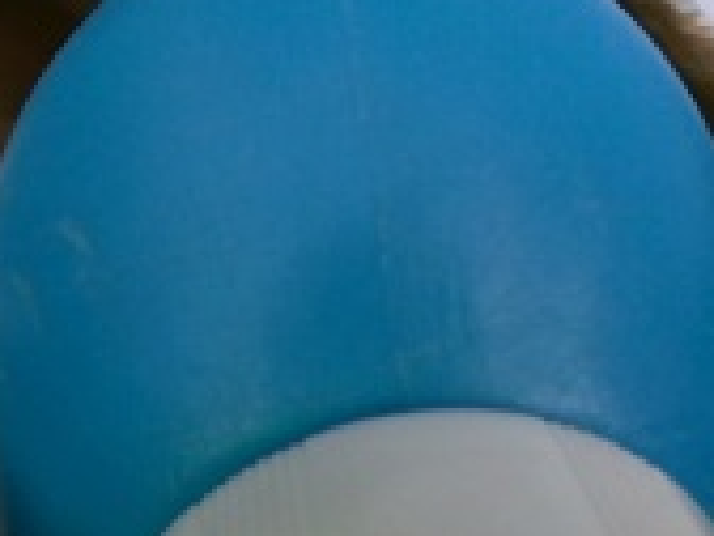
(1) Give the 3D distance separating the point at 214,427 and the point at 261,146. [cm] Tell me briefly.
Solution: Somewhere around 2 centimetres.
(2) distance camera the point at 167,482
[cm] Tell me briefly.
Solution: Its depth is about 6 centimetres.
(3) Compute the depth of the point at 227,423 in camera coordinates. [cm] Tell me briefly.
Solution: 6 centimetres or so.
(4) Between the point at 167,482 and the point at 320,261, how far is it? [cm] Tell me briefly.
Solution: The distance is about 2 centimetres.
